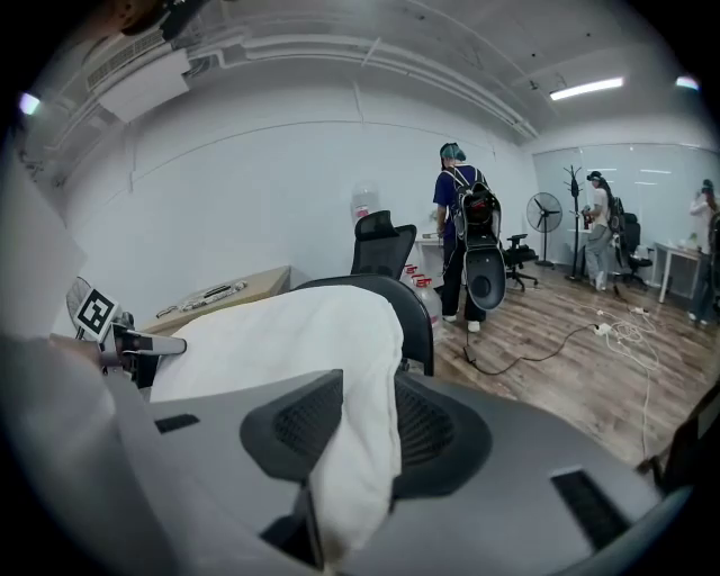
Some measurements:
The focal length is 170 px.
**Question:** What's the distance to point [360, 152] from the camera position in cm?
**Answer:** 149.1 centimetres from the camera.

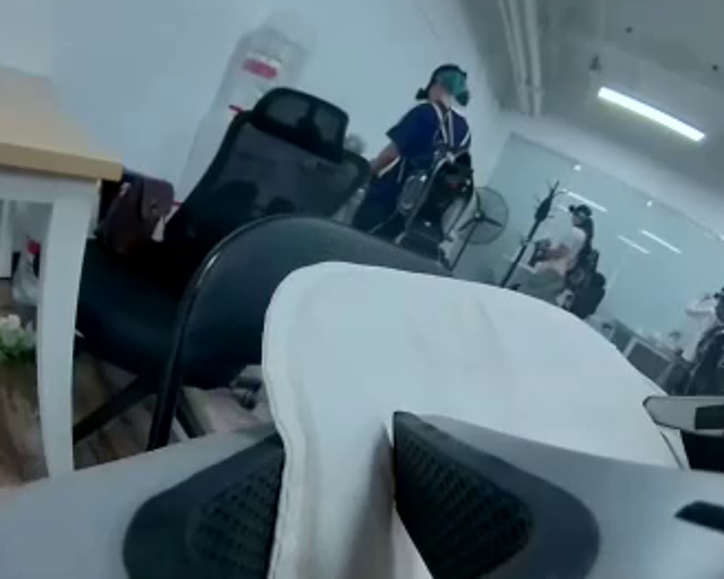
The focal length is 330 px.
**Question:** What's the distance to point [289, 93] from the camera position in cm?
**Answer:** 97.3 centimetres from the camera.

